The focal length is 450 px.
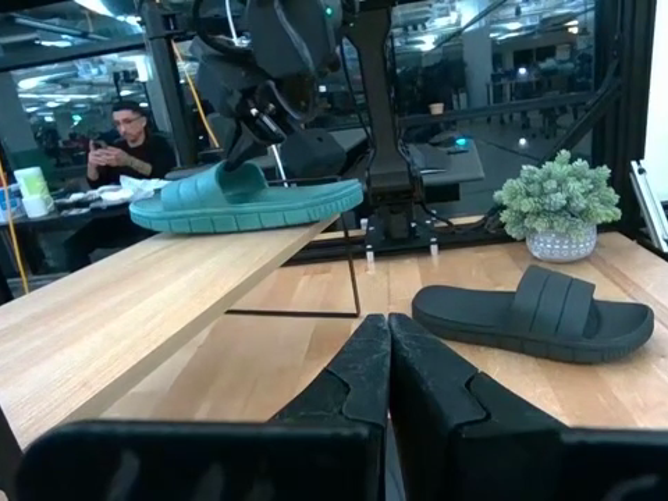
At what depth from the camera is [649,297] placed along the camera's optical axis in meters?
0.51

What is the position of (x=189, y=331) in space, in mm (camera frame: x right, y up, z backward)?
(-91, -51, -285)

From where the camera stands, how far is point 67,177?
2.62 meters

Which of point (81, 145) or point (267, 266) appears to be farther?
point (81, 145)

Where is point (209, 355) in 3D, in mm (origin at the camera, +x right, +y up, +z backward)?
(-148, -125, -538)

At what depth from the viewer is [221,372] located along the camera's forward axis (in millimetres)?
496

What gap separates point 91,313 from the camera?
0.32 metres

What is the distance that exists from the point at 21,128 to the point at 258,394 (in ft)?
12.91

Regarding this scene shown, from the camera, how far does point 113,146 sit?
222.9cm

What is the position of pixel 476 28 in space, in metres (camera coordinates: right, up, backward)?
(0.856, 1.332, -2.681)

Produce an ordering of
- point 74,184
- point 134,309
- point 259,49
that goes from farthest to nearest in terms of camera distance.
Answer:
point 74,184 > point 259,49 > point 134,309

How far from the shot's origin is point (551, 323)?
1.360 feet

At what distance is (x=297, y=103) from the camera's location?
16.59 inches

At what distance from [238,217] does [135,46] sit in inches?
135.77

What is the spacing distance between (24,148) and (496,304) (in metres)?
4.02

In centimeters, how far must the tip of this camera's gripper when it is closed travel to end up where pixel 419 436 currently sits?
3.8

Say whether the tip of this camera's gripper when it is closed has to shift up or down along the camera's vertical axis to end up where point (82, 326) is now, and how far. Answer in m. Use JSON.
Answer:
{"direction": "down", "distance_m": 0.030}

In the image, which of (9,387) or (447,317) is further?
(447,317)

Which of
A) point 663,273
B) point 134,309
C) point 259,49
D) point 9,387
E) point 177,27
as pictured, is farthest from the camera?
point 177,27

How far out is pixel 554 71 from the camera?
2.70 meters

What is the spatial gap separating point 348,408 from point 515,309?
412 mm

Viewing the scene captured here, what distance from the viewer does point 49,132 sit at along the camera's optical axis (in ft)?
11.31

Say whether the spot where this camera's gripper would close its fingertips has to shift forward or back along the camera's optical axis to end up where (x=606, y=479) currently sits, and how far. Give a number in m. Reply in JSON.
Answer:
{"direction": "back", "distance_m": 0.075}

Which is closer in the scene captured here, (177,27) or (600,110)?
(600,110)

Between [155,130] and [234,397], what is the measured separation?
6.509 feet

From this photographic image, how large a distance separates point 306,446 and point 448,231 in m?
0.76

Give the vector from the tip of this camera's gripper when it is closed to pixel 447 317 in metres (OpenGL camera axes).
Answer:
(0.108, -0.052, -0.369)
